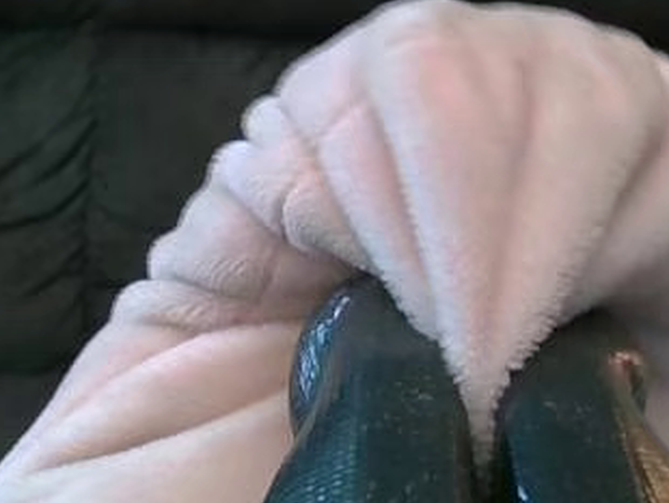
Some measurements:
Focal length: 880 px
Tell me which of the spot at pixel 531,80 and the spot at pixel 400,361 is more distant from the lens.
the spot at pixel 531,80

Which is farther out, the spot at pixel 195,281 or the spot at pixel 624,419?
the spot at pixel 195,281

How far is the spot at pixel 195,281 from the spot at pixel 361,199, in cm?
approximately 4.5 centimeters

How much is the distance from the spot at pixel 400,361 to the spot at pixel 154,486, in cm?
approximately 4.7 centimeters

